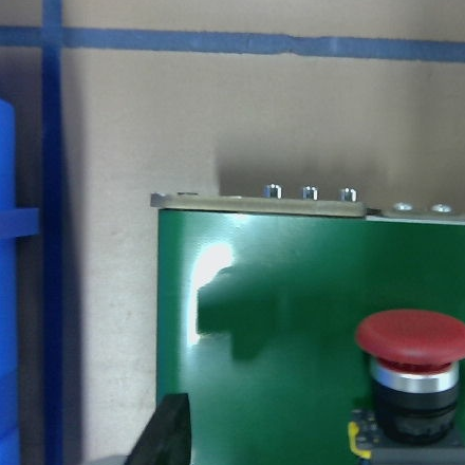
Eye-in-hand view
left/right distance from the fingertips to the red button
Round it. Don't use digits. Right three centimetres.
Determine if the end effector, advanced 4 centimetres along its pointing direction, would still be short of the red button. No.
